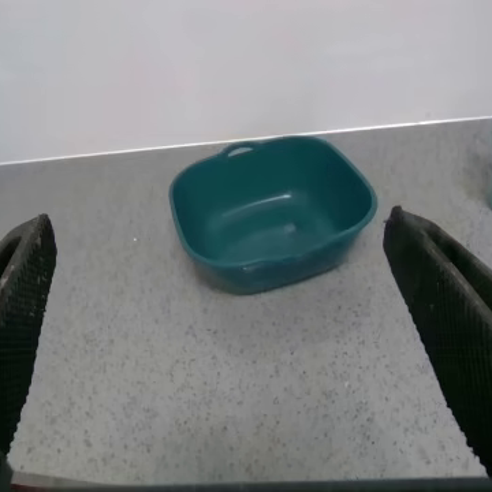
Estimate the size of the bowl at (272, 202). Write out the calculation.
Physical size ≈ 21.7 cm
Edge pixels: (180, 241), (366, 179)
Size in the image = √((366 - 180)² + (241 - 179)²) = 196 px
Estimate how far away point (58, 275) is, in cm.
59.9
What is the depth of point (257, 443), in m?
0.38
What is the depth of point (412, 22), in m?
0.58
